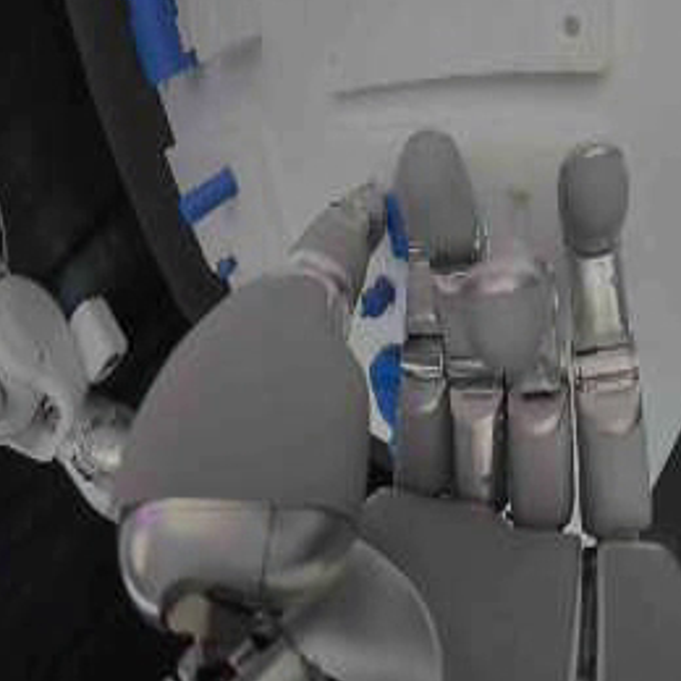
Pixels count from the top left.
farther target (pixel (221, 58), pixel (378, 37)): pixel (221, 58)
depth of pixel (637, 205): 3.3 inches
pixel (650, 74) z-depth: 2.5 inches
distance camera to pixel (464, 30): 3.5 inches
pixel (328, 179)/pixel (498, 132) farther from lens: pixel (328, 179)
distance from pixel (637, 205) to pixel (378, 37): 3.9 inches
pixel (464, 30) / pixel (650, 74) distance: 2.3 inches
